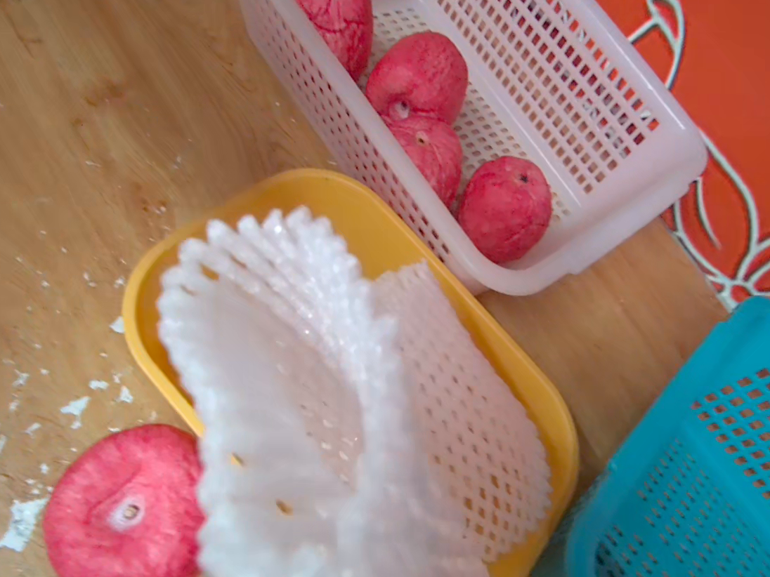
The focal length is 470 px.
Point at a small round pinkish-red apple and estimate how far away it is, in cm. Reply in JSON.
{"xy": [505, 201], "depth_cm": 33.9}
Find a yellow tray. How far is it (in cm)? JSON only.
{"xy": [402, 245], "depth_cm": 30.1}
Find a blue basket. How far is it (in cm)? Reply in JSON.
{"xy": [767, 564], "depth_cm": 37.5}
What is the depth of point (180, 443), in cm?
21.7
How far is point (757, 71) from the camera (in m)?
0.41
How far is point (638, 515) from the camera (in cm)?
35.2
